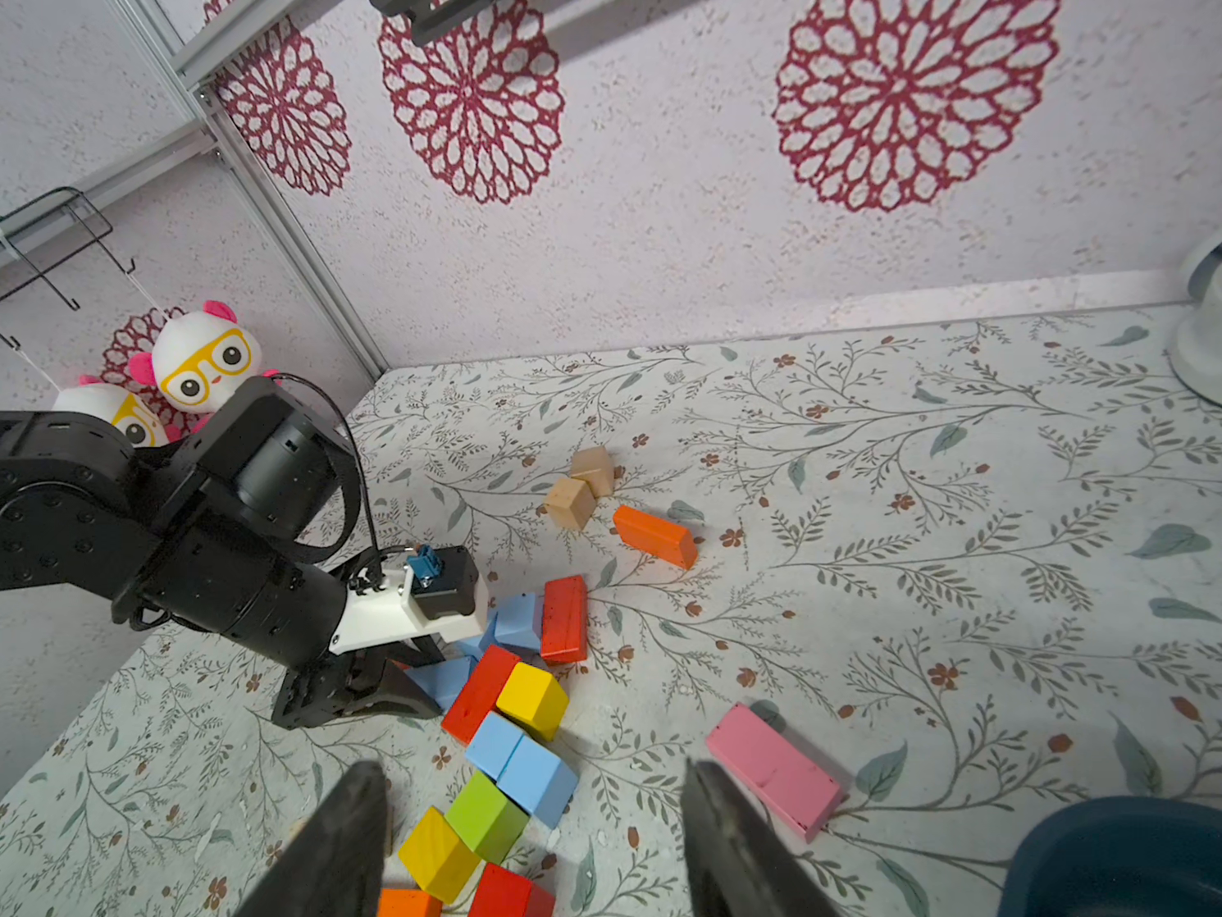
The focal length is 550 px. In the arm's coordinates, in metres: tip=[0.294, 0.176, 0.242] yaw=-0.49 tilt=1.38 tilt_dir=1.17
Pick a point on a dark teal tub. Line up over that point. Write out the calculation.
Dark teal tub: at (1160, 862)
Going straight down, the gripper lands: below the picture
Offset right in the picture ≈ 0.148 m
Offset up in the picture ≈ 0.031 m
Picture right, in the arm's axes = (cos(yaw), sin(yaw)) = (cos(-0.49), sin(-0.49)) = (0.882, -0.471)
Picture up, in the arm's axes = (-sin(yaw), cos(yaw)) = (0.471, 0.882)
Move = offset right × picture right + offset up × picture up = 0.148 × (0.882, -0.471) + 0.031 × (0.471, 0.882) = (0.145, -0.042) m
Goal = tip + move = (0.294, 0.176) + (0.145, -0.042) = (0.439, 0.134) m
Length of the move = √(0.145² + (-0.042)²) = 0.151 m
Lined up already (within 0.02 m)? 0.151 ≥ 0.02, so no
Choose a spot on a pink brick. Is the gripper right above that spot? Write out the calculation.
Pink brick: at (771, 768)
Going straight down, the gripper lands: below the picture
Offset right in the picture ≈ 0.033 m
Offset up in the picture ≈ 0.091 m
Picture right, in the arm's axes = (cos(yaw), sin(yaw)) = (cos(-0.49), sin(-0.49)) = (0.882, -0.471)
Picture up, in the arm's axes = (-sin(yaw), cos(yaw)) = (0.471, 0.882)
Move = offset right × picture right + offset up × picture up = 0.033 × (0.882, -0.471) + 0.091 × (0.471, 0.882) = (0.072, 0.065) m
Goal = tip + move = (0.294, 0.176) + (0.072, 0.065) = (0.366, 0.241) m
Length of the move = √(0.072² + 0.065²) = 0.097 m
Lined up (within 0.02 m)? 0.097 ≥ 0.02, so no
